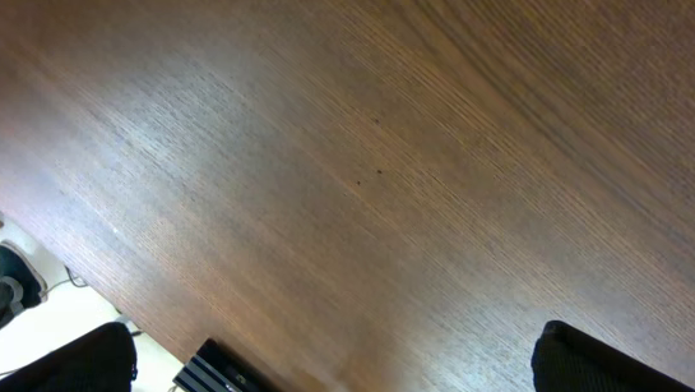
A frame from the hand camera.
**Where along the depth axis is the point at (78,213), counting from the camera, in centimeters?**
37.5 centimeters or so.

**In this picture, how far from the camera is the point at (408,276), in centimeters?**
29.6 centimeters or so.

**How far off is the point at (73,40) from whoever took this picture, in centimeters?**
About 30.3 centimeters from the camera.

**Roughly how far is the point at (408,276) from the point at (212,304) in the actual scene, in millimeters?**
Approximately 184 millimeters.

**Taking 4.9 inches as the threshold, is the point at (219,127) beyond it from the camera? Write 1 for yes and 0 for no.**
1

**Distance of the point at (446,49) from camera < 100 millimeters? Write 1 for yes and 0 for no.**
0

